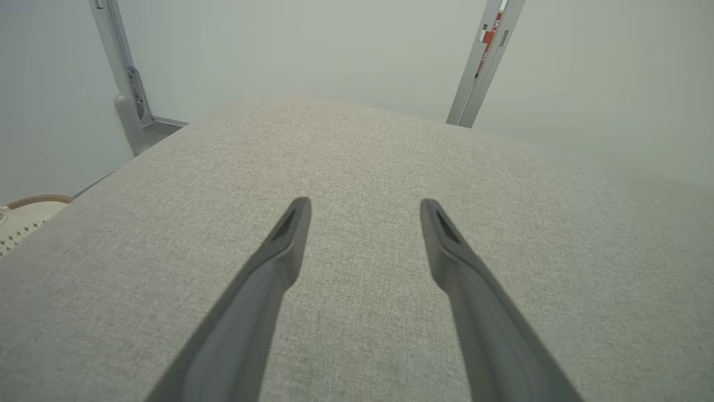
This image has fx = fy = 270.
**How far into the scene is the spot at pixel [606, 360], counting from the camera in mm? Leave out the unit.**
172

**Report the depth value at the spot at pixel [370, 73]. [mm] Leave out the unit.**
723

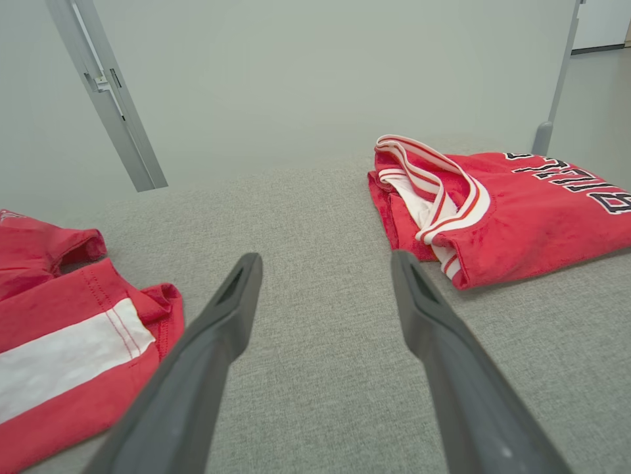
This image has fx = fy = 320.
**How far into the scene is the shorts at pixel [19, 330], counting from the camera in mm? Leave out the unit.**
191

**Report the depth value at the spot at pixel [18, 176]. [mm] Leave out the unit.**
688

